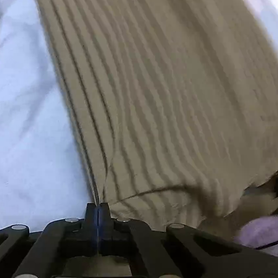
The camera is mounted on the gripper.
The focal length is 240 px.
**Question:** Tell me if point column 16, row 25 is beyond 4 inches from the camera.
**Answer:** yes

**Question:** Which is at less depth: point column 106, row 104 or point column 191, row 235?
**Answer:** point column 191, row 235

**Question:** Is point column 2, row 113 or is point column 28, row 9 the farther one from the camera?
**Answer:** point column 28, row 9

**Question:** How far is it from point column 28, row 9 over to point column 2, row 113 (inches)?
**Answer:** 4.0

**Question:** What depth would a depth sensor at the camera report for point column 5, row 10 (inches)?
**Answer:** 6.8

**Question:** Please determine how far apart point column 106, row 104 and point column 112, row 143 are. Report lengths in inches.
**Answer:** 1.2

